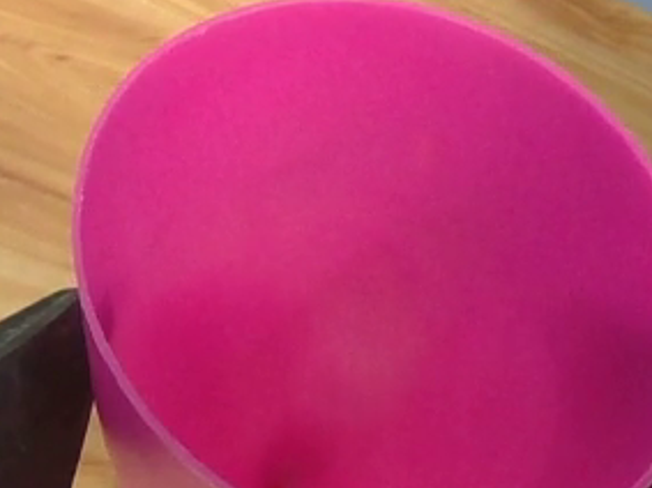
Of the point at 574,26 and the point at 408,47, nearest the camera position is the point at 408,47.
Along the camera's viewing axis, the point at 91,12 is 31.5 cm out.
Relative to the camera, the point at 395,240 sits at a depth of 15.8 cm.
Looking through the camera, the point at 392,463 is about 17.1 cm away.
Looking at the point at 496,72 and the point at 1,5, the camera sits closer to the point at 496,72.
